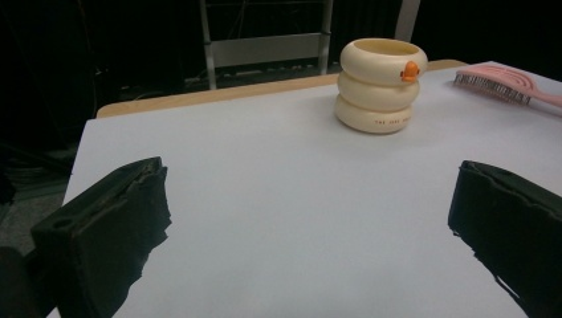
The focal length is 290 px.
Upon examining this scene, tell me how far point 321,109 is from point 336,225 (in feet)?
0.74

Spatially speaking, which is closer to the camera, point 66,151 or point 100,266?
point 100,266

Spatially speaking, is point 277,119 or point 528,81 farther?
point 528,81

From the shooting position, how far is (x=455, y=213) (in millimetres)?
88

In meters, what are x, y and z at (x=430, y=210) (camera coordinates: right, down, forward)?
(0.137, 0.046, 0.263)

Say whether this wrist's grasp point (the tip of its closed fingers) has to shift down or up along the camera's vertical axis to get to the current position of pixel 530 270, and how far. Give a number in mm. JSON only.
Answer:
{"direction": "down", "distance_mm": 18}

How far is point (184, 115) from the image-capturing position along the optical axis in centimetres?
40.5

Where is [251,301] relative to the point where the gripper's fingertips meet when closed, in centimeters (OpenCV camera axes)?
(-2.9, 8.7, 7.8)

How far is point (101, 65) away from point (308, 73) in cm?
137.1

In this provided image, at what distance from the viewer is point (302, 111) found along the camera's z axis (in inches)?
16.64

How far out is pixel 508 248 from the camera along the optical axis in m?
0.07

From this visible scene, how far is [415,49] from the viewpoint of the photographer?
1.144 ft

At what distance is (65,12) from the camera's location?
3.824ft

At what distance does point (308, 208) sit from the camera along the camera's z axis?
0.26 m

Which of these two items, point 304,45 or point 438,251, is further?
point 304,45

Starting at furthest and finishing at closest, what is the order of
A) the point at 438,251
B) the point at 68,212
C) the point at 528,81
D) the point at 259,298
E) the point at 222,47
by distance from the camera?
the point at 222,47 → the point at 528,81 → the point at 438,251 → the point at 259,298 → the point at 68,212

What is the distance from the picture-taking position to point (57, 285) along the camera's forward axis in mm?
55

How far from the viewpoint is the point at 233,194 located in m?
0.28

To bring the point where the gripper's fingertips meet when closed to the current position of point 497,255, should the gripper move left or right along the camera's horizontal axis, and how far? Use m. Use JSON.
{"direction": "right", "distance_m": 0.046}

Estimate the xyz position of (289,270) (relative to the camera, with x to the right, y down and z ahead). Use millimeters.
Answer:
(6, 82, 210)

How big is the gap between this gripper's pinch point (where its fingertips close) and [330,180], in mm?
186

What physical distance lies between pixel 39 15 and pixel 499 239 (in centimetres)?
158.2

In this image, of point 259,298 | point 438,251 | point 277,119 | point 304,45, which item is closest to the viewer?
point 259,298

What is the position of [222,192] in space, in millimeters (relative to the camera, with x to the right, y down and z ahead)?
(-57, 32, 277)

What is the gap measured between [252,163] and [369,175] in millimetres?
125

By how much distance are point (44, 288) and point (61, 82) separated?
5.156ft

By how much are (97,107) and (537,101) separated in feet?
5.25
